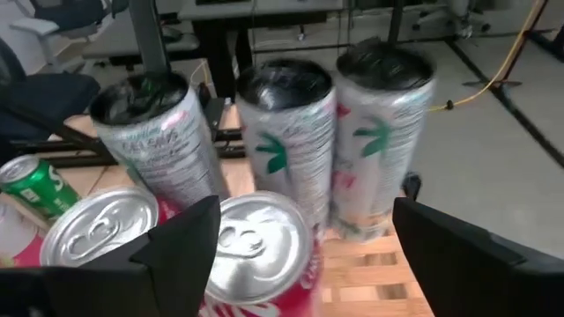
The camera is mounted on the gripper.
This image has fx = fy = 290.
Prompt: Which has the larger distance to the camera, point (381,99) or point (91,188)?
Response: point (91,188)

